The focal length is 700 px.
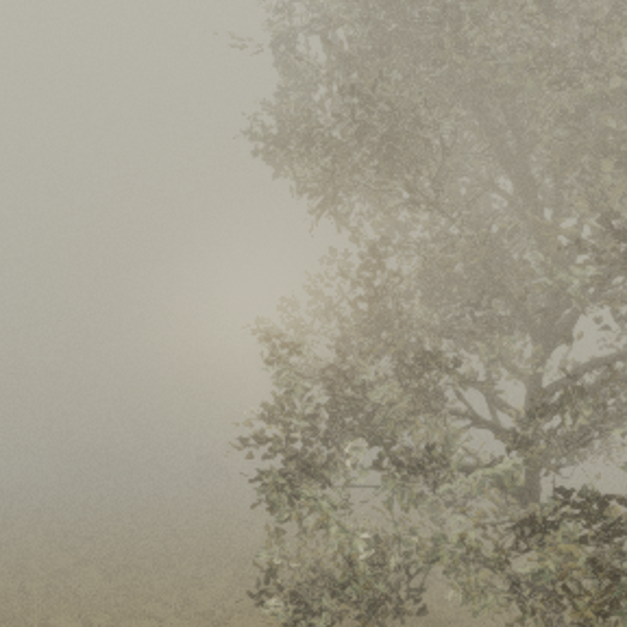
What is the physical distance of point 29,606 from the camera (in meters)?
17.1

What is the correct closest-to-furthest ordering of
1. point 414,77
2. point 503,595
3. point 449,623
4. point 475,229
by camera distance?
point 503,595 < point 414,77 < point 475,229 < point 449,623

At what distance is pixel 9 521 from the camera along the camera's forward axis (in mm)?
34510

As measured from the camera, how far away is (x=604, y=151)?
40.5 feet

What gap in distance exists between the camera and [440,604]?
57.7 feet

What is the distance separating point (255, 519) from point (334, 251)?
19977mm

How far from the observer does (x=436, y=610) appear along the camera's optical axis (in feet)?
57.0

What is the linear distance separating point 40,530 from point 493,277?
25602 millimetres

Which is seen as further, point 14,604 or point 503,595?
point 14,604

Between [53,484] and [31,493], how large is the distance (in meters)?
7.74

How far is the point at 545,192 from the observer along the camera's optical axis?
16345 millimetres

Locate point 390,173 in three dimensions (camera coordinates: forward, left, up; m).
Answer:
(12.64, -1.13, 2.23)

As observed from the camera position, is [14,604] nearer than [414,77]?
No

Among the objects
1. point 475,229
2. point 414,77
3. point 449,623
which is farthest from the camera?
point 449,623

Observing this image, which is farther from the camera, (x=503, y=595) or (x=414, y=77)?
(x=414, y=77)

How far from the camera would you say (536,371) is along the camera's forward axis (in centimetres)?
1341

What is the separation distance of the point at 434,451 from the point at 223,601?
11.0 m

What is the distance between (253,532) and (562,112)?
2296 cm
